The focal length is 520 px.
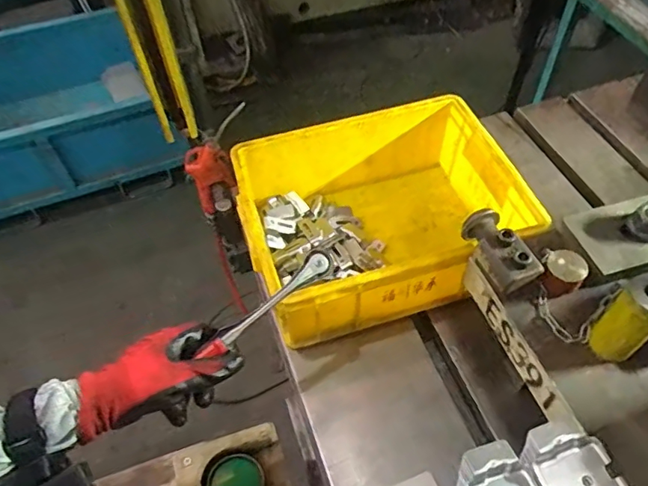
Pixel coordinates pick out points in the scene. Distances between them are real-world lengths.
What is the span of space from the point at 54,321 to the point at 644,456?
2073 mm

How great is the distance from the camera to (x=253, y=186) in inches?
29.04

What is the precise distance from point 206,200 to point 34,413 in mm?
497

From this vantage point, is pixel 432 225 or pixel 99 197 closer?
pixel 432 225

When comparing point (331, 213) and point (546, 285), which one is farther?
point (331, 213)

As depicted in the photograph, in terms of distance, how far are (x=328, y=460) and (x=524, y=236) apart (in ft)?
1.116

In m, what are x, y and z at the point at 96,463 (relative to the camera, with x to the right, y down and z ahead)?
(-0.716, 0.697, 1.625)

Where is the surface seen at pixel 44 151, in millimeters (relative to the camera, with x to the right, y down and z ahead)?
(-1004, -329, 1853)

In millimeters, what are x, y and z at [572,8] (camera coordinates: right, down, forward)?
(690, -650, 1430)

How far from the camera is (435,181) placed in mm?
806

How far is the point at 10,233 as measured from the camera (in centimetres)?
208.4

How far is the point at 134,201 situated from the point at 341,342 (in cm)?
171.8

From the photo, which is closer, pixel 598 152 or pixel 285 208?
pixel 285 208

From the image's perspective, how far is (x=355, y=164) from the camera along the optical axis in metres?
0.776

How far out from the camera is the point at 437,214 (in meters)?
0.768

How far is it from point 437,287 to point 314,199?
0.246 metres

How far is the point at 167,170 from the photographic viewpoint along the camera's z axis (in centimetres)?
217.1

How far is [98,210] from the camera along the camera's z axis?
213.3cm

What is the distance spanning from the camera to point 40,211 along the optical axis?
6.831 ft

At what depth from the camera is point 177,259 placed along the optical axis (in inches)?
82.19

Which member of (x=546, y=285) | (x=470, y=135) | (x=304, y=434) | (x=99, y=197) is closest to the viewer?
(x=546, y=285)

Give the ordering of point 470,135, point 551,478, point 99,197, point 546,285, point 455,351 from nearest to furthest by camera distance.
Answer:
point 551,478, point 546,285, point 455,351, point 470,135, point 99,197

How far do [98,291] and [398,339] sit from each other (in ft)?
5.623
